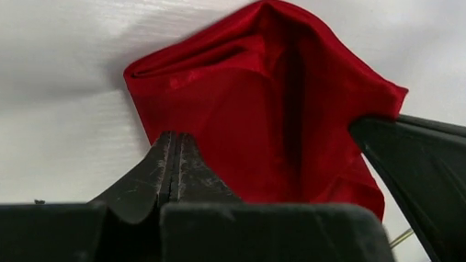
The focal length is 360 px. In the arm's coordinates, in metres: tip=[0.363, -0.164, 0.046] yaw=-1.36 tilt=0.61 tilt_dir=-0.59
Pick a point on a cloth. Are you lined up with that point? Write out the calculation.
Cloth: pixel (267, 91)
Where the gripper would land if lowered straight down: (155, 111)
Error right in the image ≈ 0.065 m
Error up in the image ≈ -0.004 m
Image right, in the arm's axes = (cos(yaw), sin(yaw)) = (cos(-1.36), sin(-1.36)) = (0.209, -0.978)
Image up, in the arm's axes = (-sin(yaw), cos(yaw)) = (0.978, 0.209)
Move = error right × image right + error up × image up = 0.065 × (0.209, -0.978) + (-0.004) × (0.978, 0.209) = (0.010, -0.064) m
New position = tip + move = (0.363, -0.164) + (0.010, -0.064) = (0.373, -0.228) m
Distance to move = √(0.010² + (-0.064)²) = 0.065 m
Lined up (within 0.02 m)? 0.065 ≥ 0.02, so no
